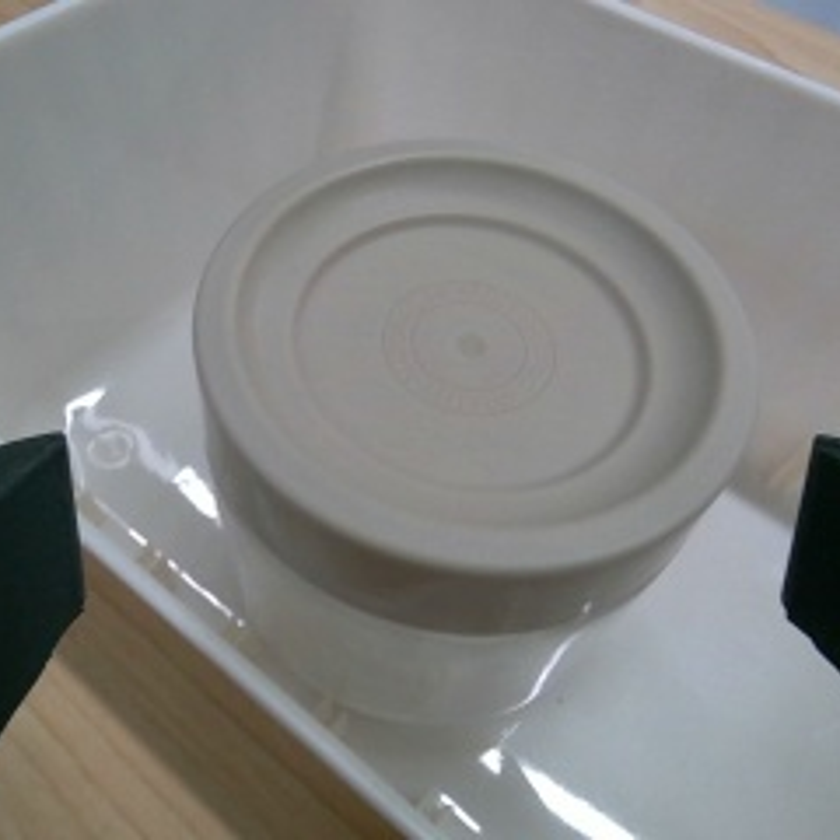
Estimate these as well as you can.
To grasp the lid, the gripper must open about 7 centimeters.
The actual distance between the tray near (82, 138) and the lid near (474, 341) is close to 11 centimeters.
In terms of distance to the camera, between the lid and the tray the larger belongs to the tray.
